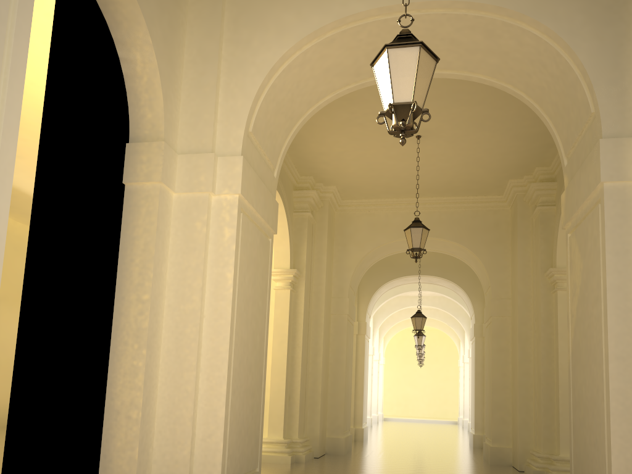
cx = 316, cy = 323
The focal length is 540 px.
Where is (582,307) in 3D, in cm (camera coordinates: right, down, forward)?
(281, -17, 570)

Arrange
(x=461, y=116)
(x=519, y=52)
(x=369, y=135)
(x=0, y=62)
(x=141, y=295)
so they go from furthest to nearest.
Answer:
(x=369, y=135) > (x=461, y=116) > (x=519, y=52) > (x=141, y=295) > (x=0, y=62)

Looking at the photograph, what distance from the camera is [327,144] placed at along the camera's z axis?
11.1m

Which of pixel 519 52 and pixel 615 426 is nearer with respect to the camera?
pixel 615 426

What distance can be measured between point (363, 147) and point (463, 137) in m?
1.99

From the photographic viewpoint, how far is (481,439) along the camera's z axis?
17.2 metres

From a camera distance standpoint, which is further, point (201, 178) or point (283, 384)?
point (283, 384)

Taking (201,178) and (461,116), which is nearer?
(201,178)

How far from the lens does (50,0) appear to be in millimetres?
7417

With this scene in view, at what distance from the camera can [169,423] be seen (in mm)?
5478

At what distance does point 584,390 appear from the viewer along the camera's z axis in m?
5.58

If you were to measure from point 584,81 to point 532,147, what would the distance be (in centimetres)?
585

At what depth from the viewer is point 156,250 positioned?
215 inches

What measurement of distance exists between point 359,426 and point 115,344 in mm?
13510

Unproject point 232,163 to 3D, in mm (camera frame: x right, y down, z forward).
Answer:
(-899, -1720, 5810)

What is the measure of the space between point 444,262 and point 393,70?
14909mm

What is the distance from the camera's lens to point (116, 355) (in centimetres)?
536

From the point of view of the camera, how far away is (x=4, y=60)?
2.60 m

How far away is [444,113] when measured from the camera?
9.75 meters

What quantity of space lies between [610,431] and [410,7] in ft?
15.5

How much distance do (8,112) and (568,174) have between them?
5.82m

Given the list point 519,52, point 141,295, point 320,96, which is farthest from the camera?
point 320,96

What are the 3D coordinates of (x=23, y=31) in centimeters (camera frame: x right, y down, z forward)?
(-145, -145, 268)
